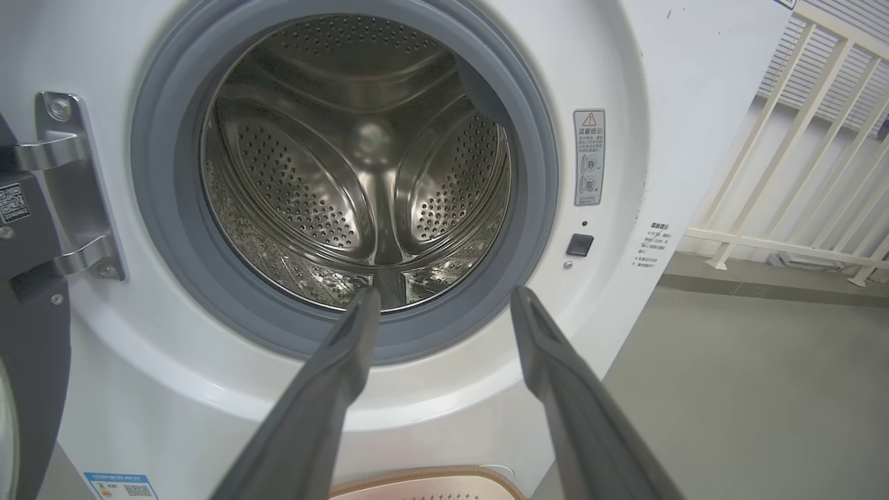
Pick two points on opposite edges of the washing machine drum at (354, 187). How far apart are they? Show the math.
True size: about 31.9 cm
Edge pixels: (133, 170), (555, 203)
Size in pixels = sqrt((555 - 133)^2 + (203 - 170)^2) = 423 px
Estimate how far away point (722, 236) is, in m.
1.45
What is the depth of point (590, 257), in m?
0.33
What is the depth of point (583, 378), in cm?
6.9
